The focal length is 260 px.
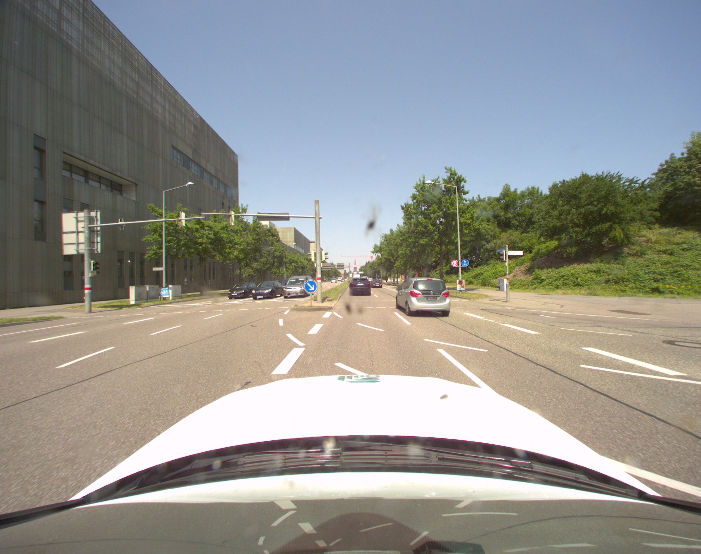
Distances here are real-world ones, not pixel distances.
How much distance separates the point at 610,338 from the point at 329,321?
7579 millimetres

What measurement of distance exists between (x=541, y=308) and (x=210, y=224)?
1149 inches

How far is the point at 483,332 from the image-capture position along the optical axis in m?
7.28

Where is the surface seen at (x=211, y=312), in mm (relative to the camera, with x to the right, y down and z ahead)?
(-7184, 1837, 13072)

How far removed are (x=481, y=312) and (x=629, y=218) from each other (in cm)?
2047

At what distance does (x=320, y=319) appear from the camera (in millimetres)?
9533

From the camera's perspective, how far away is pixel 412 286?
1037cm

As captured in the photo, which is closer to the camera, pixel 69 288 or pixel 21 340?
pixel 21 340

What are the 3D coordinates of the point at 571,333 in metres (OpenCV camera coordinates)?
(5.76, 1.52, 6.99)

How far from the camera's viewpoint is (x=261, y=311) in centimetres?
1245

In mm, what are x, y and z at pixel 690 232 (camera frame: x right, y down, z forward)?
(30434, -3819, 23827)

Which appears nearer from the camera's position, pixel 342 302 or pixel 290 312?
pixel 290 312

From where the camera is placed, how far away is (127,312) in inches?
619

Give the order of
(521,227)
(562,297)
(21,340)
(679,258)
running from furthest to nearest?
1. (521,227)
2. (679,258)
3. (562,297)
4. (21,340)

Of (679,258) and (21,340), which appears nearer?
(21,340)

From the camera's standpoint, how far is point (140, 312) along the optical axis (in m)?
15.1

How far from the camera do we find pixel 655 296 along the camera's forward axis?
52.4ft

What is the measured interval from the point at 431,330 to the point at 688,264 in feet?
82.4

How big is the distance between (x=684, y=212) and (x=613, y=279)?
1521 cm

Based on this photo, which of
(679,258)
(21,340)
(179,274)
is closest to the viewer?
(21,340)

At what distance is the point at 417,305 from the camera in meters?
9.91

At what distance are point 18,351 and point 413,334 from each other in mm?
9891

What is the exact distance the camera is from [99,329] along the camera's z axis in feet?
30.4
